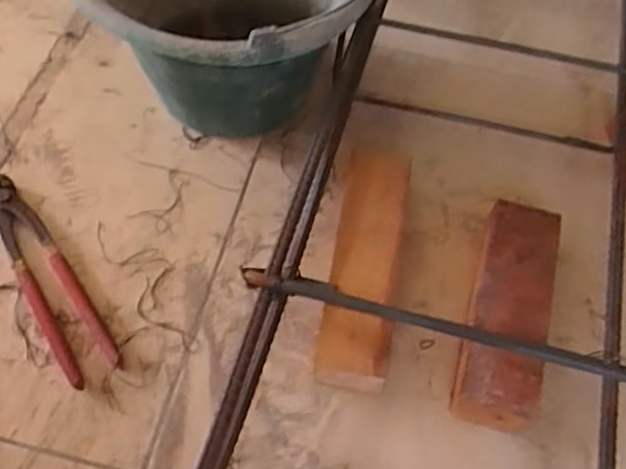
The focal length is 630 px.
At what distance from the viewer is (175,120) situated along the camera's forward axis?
0.66 m

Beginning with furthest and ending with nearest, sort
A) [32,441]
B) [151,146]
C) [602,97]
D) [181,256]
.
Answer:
[602,97], [151,146], [181,256], [32,441]

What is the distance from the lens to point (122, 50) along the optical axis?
704 millimetres

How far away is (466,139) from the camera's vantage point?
2.216ft

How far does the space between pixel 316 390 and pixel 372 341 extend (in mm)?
64

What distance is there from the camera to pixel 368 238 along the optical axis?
0.55 metres

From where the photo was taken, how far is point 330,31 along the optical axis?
1.681 ft

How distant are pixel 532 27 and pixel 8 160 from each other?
0.63 metres

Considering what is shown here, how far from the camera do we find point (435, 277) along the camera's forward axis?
588mm

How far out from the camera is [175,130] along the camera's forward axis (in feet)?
2.15

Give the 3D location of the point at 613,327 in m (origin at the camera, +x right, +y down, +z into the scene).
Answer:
(0.244, 0.076, 0.513)

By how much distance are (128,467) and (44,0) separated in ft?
1.84

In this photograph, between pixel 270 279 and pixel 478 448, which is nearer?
pixel 270 279

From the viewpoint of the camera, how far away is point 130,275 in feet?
1.86

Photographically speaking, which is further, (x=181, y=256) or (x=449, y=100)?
(x=449, y=100)

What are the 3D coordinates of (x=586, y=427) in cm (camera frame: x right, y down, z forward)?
(22.5, 15.9, 52.0)

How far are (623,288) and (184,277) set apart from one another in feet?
1.24

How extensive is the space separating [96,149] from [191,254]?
161mm

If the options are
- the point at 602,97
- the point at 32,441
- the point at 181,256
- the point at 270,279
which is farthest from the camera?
the point at 602,97

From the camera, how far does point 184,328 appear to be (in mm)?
542

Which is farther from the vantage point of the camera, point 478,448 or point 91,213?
point 91,213

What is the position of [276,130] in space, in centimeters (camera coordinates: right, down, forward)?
(-3.8, -10.9, 66.1)
